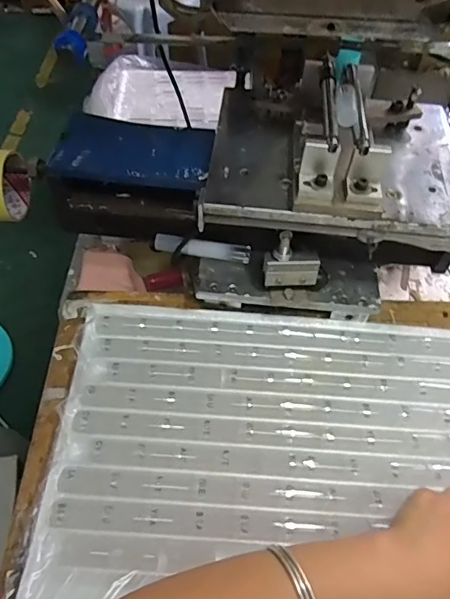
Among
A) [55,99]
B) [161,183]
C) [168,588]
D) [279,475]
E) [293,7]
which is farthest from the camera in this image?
[55,99]

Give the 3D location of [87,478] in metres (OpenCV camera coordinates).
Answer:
(-0.118, 0.154, 0.406)

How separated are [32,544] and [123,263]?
13.65 inches

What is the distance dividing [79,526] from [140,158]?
34.8 centimetres

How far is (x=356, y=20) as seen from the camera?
352 mm

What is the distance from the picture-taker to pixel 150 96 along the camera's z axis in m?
1.345

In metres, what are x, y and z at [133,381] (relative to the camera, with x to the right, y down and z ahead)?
(-0.089, 0.080, 0.462)

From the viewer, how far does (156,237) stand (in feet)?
1.735

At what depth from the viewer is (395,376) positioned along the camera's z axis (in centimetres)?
48.5

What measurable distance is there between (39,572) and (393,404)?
34.2 centimetres

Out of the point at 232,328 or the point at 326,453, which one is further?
the point at 232,328

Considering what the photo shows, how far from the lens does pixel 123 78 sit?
1.376 m

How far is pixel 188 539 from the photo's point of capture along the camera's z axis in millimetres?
385

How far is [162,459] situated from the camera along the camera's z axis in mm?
417

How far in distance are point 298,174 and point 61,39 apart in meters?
0.221

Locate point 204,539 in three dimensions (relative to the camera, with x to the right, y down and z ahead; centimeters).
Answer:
(-1.7, 19.5, 38.5)

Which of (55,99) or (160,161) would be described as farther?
(55,99)

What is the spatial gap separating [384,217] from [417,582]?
288 mm

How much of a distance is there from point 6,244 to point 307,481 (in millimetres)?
1274

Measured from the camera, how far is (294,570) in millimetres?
290

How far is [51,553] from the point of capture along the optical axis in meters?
0.381

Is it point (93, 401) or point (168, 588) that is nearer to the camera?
point (168, 588)

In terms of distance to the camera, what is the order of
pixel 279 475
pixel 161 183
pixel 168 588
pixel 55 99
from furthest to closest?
pixel 55 99 → pixel 161 183 → pixel 279 475 → pixel 168 588
